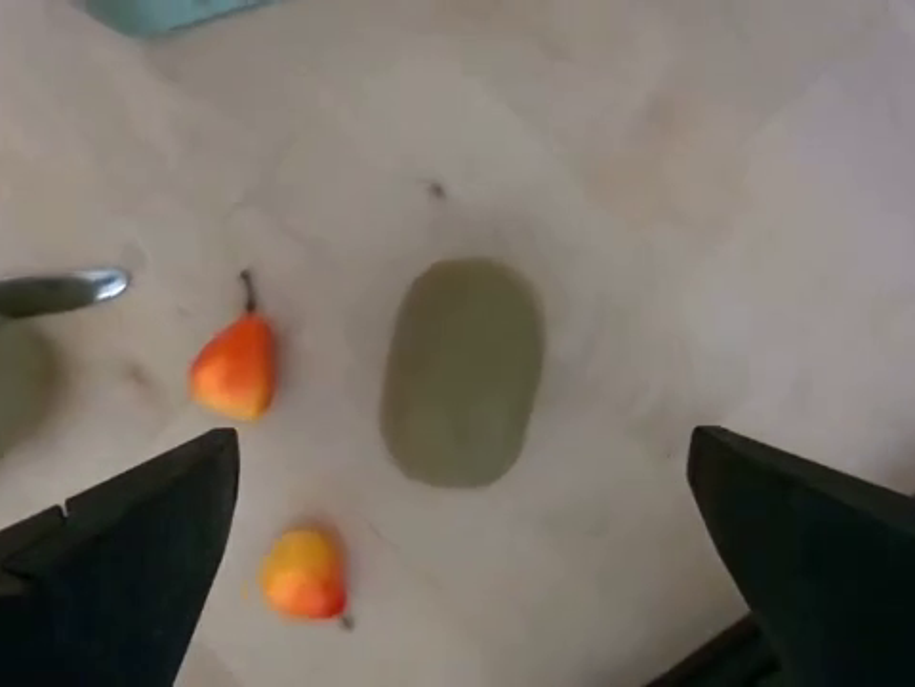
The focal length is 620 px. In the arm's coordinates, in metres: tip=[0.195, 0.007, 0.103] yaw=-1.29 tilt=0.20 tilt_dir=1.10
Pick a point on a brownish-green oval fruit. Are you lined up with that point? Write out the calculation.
Brownish-green oval fruit: at (462, 371)
Where the gripper would land: (475, 363)
Gap right in the image ≈ -0.004 m
Gap up in the image ≈ -0.002 m
Image right, in the arm's axes = (cos(yaw), sin(yaw)) = (cos(-1.29), sin(-1.29)) = (0.277, -0.961)
Image up, in the arm's axes = (-sin(yaw), cos(yaw)) = (0.961, 0.277)
Move = gap right × image right + gap up × image up = -0.004 × (0.277, -0.961) + (-0.002) × (0.961, 0.277) = (-0.003, 0.003) m
New position = tip + move = (0.195, 0.007) + (-0.003, 0.003) = (0.192, 0.010) m
Distance to move = √((-0.003)² + 0.003²) = 0.004 m
Lined up (within 0.02 m)? 0.004 < 0.02, so yes
